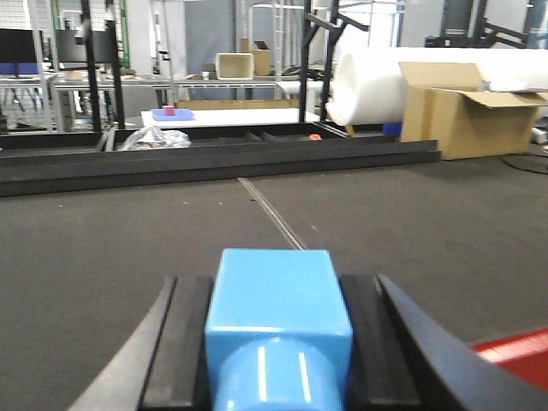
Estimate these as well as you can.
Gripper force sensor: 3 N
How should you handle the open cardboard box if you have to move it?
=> Gently, supporting it from below without crushing it
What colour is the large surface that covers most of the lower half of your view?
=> Dark grey
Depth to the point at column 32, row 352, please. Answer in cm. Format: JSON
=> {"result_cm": 55.9}
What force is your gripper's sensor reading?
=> 3 N
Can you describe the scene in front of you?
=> You are looking across a wide dark surface with a black bar along its far side, and a light blue object is at the bottom of the view by your gripper. Behind the bar is a cluttered workspace with an open box, big white rolls, tables and metal frames. Something red shows at the lower right.
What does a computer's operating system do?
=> It manages the computer's hardware and lets other programs run on it.
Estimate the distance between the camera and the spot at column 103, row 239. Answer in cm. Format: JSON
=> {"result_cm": 87.2}
